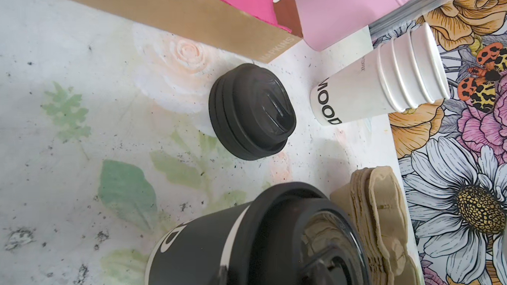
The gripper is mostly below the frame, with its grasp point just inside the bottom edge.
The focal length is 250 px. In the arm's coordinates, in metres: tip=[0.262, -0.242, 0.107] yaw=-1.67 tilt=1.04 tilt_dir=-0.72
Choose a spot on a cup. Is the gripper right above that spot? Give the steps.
Cup: at (395, 79)
Going straight down, the gripper lands at: (271, 282)
Offset right in the picture ~ 0.207 m
Offset up in the picture ~ 0.168 m
Picture right, in the arm's axes = (cos(yaw), sin(yaw)) = (cos(-1.67), sin(-1.67)) = (-0.099, -0.995)
Picture up, in the arm's axes = (-sin(yaw), cos(yaw)) = (0.995, -0.099)
Move = offset right * picture right + offset up * picture up = 0.207 * (-0.099, -0.995) + 0.168 * (0.995, -0.099) = (0.147, -0.223) m
Target = tip + move = (0.262, -0.242) + (0.147, -0.223) = (0.409, -0.465) m
Distance to move = sqrt(0.147**2 + (-0.223)**2) = 0.267 m
Lined up (within 0.02 m)? 0.267 >= 0.02, so no
